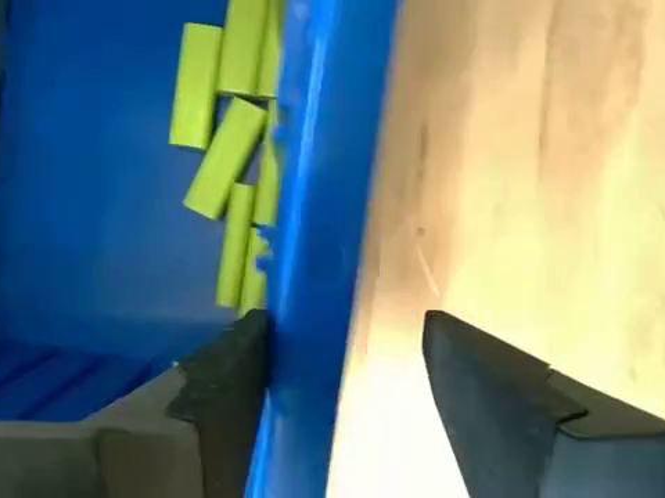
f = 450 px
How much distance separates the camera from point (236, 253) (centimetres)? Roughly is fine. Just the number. 23
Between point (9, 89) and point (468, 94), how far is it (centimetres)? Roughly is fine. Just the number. 26
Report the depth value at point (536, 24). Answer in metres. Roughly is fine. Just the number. 0.26
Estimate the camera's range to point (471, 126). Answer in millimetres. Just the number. 269
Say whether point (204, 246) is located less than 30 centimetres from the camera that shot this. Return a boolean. true
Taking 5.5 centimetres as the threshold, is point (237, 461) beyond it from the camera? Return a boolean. true
